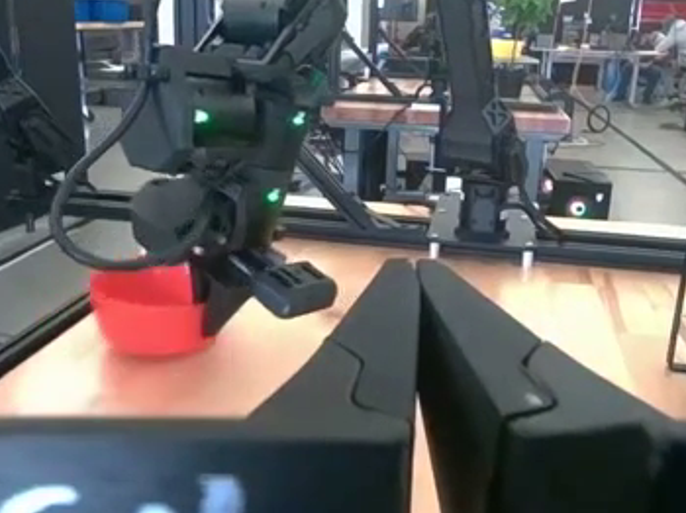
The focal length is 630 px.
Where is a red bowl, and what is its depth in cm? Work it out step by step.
Pixel: (149, 316)
Endpoints: (96, 318), (202, 308)
Size in pixels = √((202 - 96)² + (318 - 308)²) = 106 px
True size ≈ 8.9 cm
Depth = focal length × true size / size in pixels = 630 × 8.9 / 106 = 52.9 cm
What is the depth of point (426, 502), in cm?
38.5
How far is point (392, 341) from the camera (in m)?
0.074
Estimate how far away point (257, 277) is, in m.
0.456
